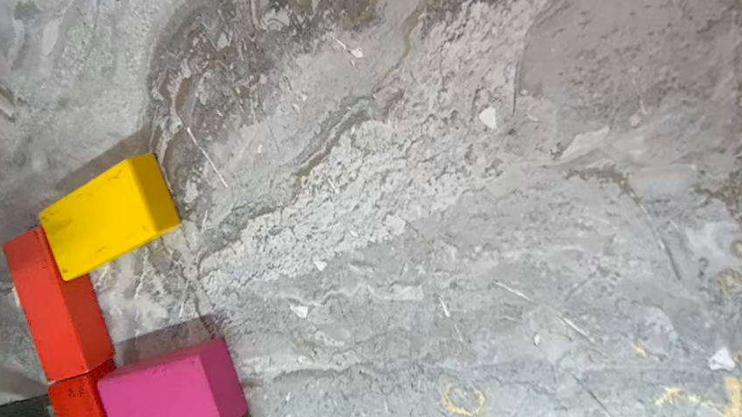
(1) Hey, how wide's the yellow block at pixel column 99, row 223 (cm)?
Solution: about 3.0 centimetres
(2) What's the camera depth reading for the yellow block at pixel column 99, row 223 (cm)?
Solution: about 23.2 centimetres
